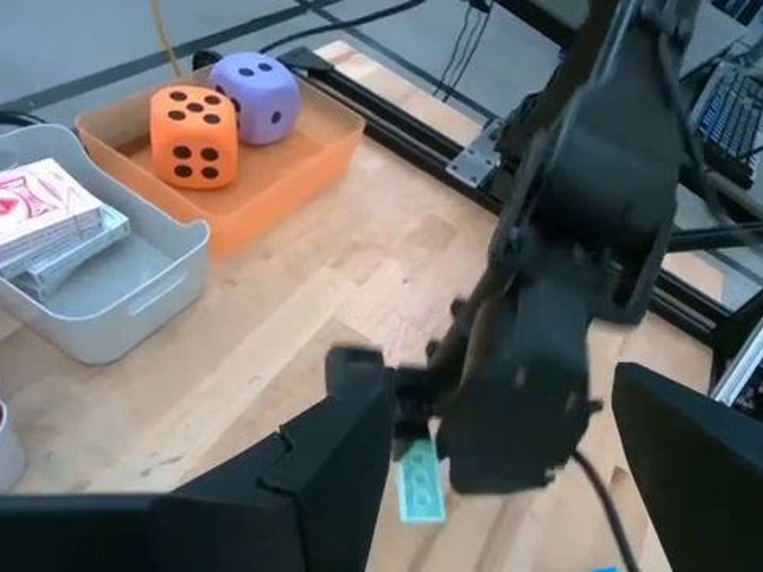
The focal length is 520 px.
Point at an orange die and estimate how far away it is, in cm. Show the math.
Position in the image: (193, 121)
Edges: (193, 86), (193, 188)
Size in pixels = 188 − 86 = 102 px
Physical size ≈ 10.7 cm
Depth = focal length × physical size / size in pixels = 520 × 10.7 / 102 = 54.5 cm
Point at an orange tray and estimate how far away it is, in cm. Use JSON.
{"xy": [120, 121], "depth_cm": 53.3}
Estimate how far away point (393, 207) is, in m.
0.660
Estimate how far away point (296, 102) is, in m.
0.641
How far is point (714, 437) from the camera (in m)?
0.070
